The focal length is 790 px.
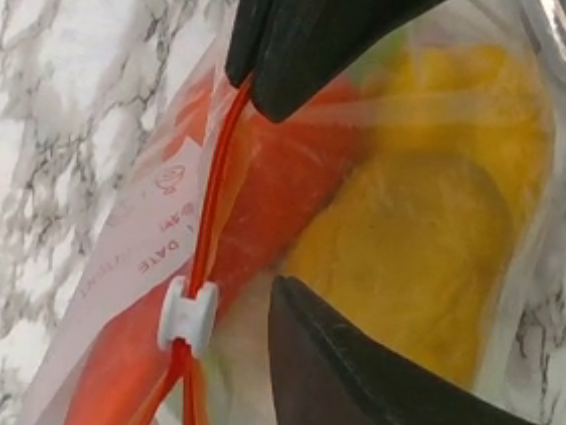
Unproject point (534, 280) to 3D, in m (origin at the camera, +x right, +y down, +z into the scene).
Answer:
(0.107, 0.029, 0.362)

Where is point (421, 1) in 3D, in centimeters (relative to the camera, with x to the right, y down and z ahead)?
(2.6, -4.1, 15.9)

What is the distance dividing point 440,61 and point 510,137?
0.033 meters

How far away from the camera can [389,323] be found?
22.1cm

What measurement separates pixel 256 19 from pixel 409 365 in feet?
0.253

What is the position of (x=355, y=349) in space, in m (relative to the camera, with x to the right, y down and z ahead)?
(0.009, 0.018, 0.106)

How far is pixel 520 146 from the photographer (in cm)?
26.5

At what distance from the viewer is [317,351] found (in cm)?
10.7

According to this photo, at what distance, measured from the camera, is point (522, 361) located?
14.10 inches

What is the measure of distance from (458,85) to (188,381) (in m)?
0.144

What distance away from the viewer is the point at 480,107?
26.1 centimetres

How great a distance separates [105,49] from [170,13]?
44mm

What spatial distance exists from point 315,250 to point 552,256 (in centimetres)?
17.4

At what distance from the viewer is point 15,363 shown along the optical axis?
436mm

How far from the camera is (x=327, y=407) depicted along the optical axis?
101 mm

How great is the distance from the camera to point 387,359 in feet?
0.342

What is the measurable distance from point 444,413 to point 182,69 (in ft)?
1.207

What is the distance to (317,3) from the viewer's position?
142 mm
